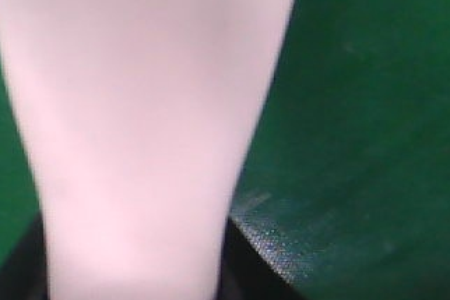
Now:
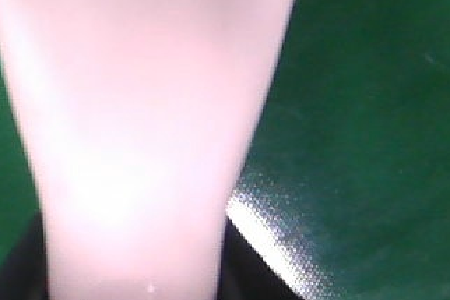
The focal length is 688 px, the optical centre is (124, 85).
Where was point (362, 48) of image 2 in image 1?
[302, 47]
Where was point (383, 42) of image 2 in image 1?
[318, 42]
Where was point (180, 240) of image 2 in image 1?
moved
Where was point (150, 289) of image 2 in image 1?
moved
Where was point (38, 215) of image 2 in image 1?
on the gripper
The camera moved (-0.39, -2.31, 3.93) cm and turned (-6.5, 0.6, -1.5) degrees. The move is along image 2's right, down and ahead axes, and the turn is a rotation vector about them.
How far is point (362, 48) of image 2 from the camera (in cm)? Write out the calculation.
Match in image 1: (302, 47)
Lens distortion: small
Corrected for the turn = (302, 47) rotated by (6.5, -0.6, 1.5) degrees = (298, -27)
Shift in y = -27 - 48 = -75 px
Pixels from centre = -27 - 85 = -112 px
Depth = (focal length * move down - pixels from centre * move ahead) / shift = (688 * (-2.31) - (-112) * 3.93) / (-75) = (-1589.28 - (-440.16)) / (-75) = -1149.12 / (-75) = 15.3 cm
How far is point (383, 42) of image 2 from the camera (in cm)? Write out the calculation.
Match in image 1: (318, 42)
Lens distortion: small
Corrected for the turn = (318, 42) rotated by (6.5, -0.6, 1.5) degrees = (315, -32)
Shift in y = -32 - 42 = -74 px
Pixels from centre = -32 - 85 = -117 px
Depth = (focal length * move down - pixels from centre * move ahead) / shift = (688 * (-2.31) - (-117) * 3.93) / (-74) = (-1589.28 - (-459.81)) / (-74) = -1129.47 / (-74) = 15.3 cm
